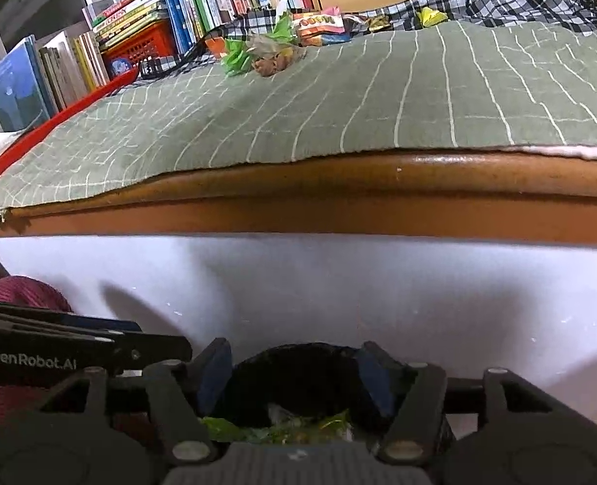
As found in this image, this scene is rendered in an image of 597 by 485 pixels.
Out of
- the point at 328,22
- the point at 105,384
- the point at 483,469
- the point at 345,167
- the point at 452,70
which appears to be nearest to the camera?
the point at 483,469

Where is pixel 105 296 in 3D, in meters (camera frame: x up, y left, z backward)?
(-0.084, 0.312, -0.526)

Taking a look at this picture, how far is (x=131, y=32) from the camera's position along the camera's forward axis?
0.74m

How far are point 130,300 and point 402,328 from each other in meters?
0.39

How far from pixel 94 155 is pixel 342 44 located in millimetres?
321

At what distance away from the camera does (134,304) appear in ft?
1.64

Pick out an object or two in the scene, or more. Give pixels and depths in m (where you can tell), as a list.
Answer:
- snack packet (320, 26): 0.433 m
- bin (298, 363)
- brown wooden rail (352, 200): 0.222 m

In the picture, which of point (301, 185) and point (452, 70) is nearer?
point (301, 185)

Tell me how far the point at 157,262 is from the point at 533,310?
0.39 m

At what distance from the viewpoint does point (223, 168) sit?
22.6cm

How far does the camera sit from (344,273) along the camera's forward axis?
0.31 metres

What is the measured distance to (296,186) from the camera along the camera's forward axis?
21.6 cm

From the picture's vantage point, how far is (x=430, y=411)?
0.217 ft

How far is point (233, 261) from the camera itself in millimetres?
350

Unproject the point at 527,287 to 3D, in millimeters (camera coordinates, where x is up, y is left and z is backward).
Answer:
(-35, -187, -253)

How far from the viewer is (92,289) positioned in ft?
1.73

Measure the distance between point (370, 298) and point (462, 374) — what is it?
0.15m
